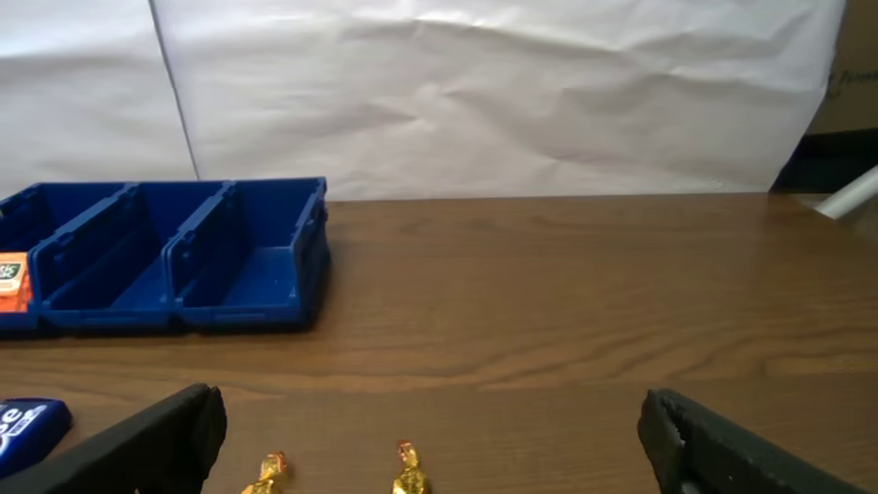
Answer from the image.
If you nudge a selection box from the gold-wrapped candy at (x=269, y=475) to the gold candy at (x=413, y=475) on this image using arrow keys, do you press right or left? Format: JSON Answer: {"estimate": "right"}
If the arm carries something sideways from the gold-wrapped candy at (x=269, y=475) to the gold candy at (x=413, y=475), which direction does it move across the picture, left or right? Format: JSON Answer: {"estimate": "right"}
